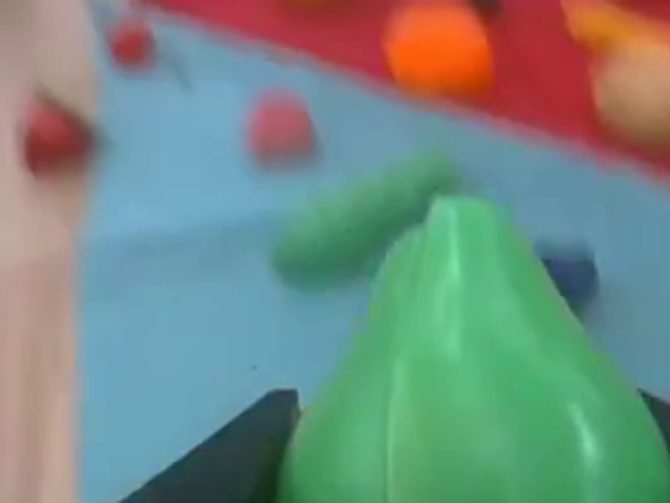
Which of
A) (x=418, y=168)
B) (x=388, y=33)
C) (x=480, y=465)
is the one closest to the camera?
(x=480, y=465)

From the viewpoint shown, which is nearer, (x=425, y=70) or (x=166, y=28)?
(x=425, y=70)

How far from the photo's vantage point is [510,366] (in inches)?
2.91

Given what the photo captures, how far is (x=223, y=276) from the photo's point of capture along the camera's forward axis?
0.315 meters

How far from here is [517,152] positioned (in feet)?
1.136

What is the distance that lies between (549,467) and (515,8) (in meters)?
0.404

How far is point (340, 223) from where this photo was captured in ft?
0.972

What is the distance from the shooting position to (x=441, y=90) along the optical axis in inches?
14.79

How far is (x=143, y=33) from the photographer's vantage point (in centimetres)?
42.6

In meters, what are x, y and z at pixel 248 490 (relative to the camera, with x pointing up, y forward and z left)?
(-0.023, 0.071, 0.008)

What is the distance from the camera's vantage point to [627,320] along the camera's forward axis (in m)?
0.276

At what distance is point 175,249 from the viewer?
0.329 meters

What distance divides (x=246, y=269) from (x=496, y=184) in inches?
4.63

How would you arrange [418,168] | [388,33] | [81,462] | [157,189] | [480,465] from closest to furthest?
[480,465], [81,462], [418,168], [157,189], [388,33]

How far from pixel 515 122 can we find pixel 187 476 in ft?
1.034

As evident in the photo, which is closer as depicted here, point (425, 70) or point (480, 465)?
point (480, 465)

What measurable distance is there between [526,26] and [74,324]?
11.19 inches

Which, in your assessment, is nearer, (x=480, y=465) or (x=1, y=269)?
(x=480, y=465)

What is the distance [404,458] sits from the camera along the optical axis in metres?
0.069

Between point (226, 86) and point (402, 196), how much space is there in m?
0.147

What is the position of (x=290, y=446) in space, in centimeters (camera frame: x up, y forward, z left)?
(-2.2, 8.3, 0.5)

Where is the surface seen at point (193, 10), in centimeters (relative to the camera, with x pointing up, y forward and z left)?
(14.3, 46.4, 8.3)
